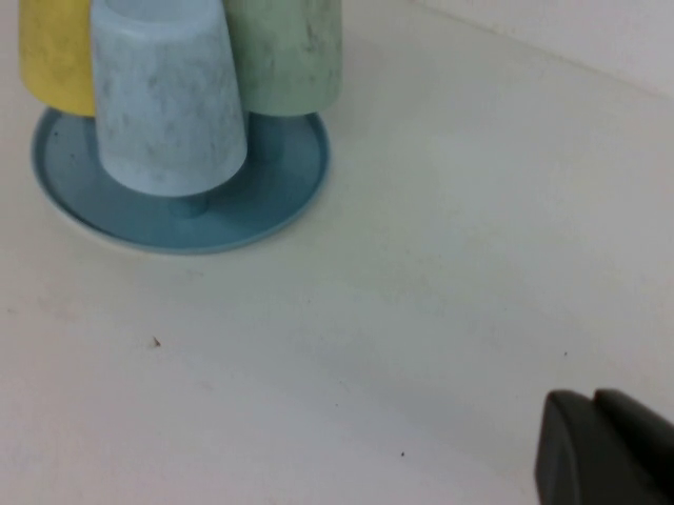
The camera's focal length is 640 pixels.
Measured in 3D, the distance from the white table at 474,210 to the light blue cup at 163,105 is 0.215 meters.
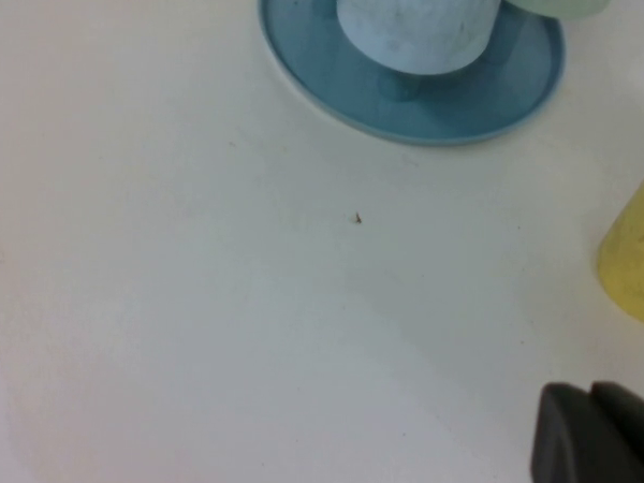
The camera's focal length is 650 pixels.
Measured in 3D, the distance from the yellow cup at 641,260 to the surface at 544,333 is 0.056 meters.
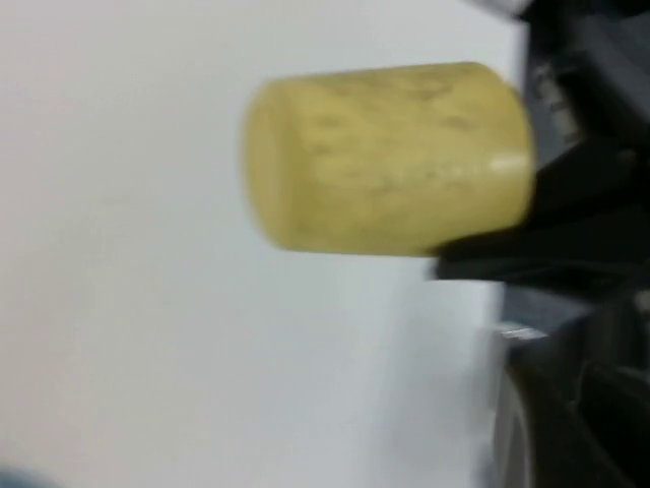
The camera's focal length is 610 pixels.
Measured in 3D, the distance from the white table at 152,305 to the surface at 360,83 is 0.357 meters.
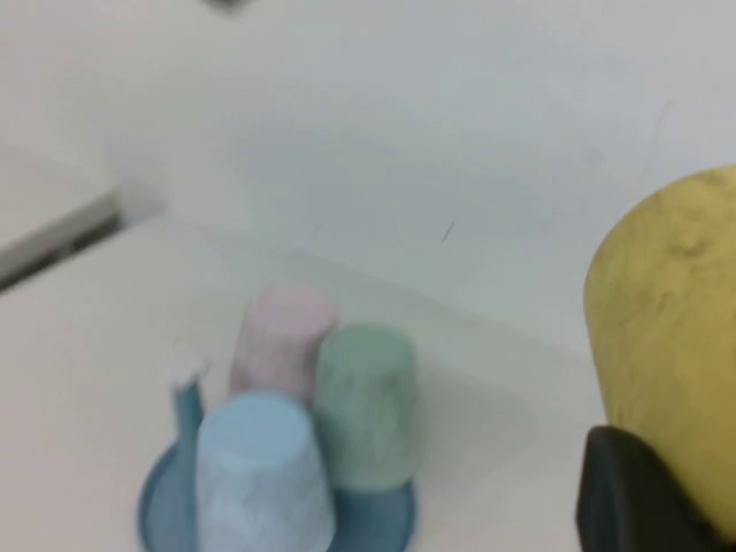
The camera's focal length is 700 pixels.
Measured in 3D, the distance from the yellow cup at 679,345 to the surface at 336,401 is 0.322 meters.
